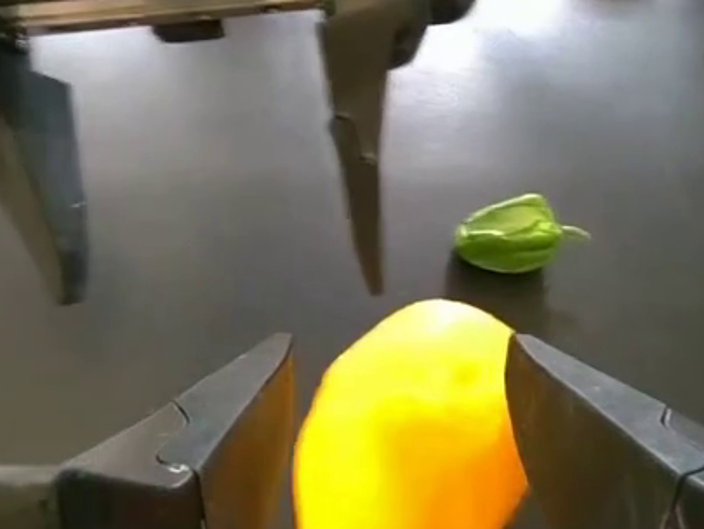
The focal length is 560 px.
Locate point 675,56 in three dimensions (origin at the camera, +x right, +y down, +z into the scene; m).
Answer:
(0.183, -0.118, 0.315)

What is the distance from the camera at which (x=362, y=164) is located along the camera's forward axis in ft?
0.496

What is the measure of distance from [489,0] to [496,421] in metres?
0.296

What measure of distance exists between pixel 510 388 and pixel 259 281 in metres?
0.120

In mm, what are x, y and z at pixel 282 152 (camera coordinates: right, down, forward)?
(-30, -49, 245)

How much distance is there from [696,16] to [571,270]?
0.794 feet

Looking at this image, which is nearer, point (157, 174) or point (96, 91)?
point (157, 174)

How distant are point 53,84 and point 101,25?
1.27 inches

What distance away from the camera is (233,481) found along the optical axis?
0.225 feet

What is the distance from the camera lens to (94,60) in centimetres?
27.8

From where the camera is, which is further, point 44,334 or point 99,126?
point 99,126

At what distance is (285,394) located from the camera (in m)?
0.094

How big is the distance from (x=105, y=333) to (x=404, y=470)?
0.390ft

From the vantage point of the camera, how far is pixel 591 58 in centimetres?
30.8

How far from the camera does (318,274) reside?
20.7 centimetres

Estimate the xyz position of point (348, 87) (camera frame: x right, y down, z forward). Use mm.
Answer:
(-1, -46, 146)

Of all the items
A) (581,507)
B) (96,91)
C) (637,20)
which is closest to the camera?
(581,507)

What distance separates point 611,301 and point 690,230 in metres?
0.059

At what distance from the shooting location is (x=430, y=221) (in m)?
0.225

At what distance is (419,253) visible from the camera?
0.216m

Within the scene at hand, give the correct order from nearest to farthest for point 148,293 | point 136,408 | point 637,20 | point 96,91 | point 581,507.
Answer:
point 581,507 < point 136,408 < point 148,293 < point 96,91 < point 637,20

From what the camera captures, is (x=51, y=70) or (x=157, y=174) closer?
(x=157, y=174)

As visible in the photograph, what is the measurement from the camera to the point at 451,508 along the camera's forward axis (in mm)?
115
